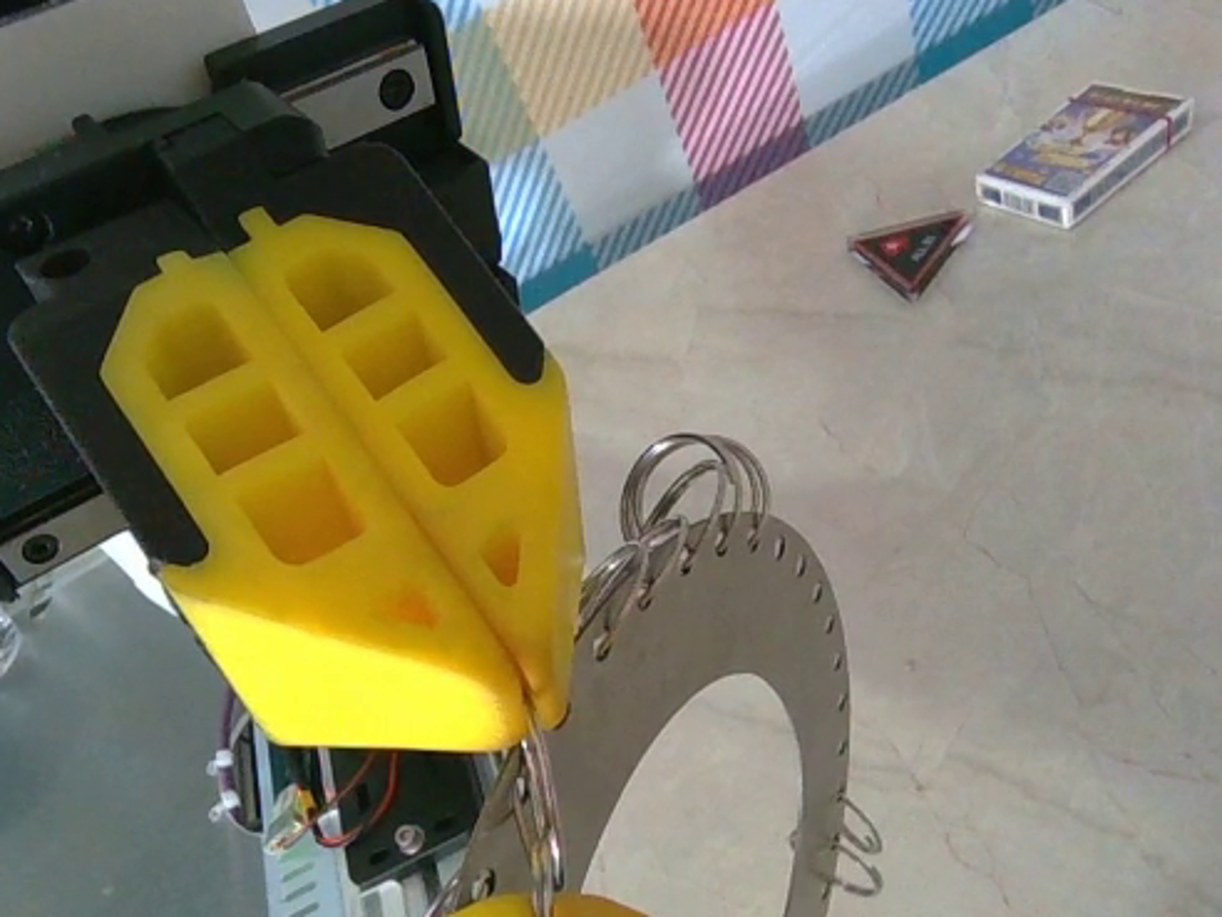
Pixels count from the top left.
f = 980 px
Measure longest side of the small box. 3.7 inches
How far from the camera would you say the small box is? 19.9 inches
